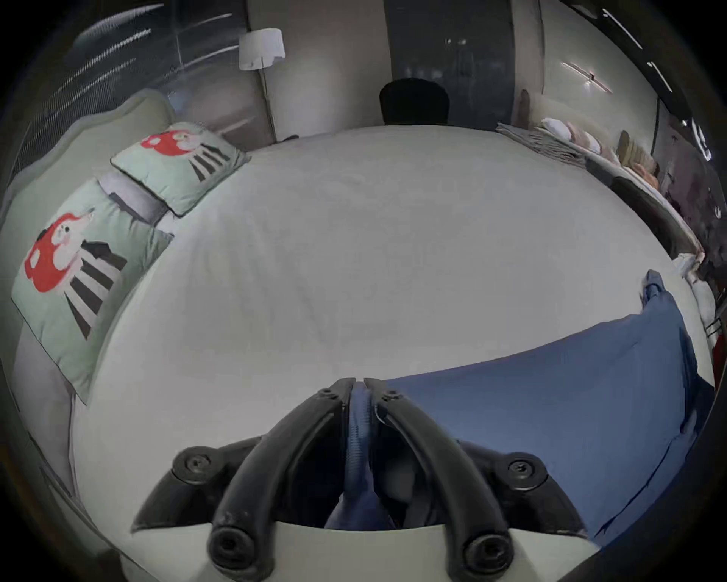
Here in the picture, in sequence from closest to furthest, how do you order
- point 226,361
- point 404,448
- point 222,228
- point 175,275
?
point 404,448
point 226,361
point 175,275
point 222,228

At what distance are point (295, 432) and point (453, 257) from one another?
21.2 centimetres

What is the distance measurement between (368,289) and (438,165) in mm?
357

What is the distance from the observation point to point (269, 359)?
167mm

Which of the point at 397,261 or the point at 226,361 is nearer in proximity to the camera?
the point at 226,361

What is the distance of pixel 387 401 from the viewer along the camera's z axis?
0.080 m

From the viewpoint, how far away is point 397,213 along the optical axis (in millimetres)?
277

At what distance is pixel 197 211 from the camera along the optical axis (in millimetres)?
427

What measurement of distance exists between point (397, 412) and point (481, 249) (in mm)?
210

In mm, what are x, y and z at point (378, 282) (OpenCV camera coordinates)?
(13, -8, 205)

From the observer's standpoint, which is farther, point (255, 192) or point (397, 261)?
point (255, 192)

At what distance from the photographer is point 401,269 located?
0.212 m

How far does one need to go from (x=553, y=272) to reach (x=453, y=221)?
0.470ft

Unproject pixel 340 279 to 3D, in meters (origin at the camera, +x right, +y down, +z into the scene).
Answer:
(-0.023, -0.011, 0.213)

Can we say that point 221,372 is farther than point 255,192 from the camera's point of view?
No

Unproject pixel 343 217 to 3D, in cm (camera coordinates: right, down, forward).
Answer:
(-2.8, -10.1, 28.5)

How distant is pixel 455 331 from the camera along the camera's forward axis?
0.164 meters

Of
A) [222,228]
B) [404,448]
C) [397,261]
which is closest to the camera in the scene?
[404,448]

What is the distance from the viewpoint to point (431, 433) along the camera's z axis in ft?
0.200

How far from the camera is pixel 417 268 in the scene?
21.1 centimetres

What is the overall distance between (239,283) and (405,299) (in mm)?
190

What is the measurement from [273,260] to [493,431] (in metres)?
0.279

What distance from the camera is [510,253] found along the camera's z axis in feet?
0.690
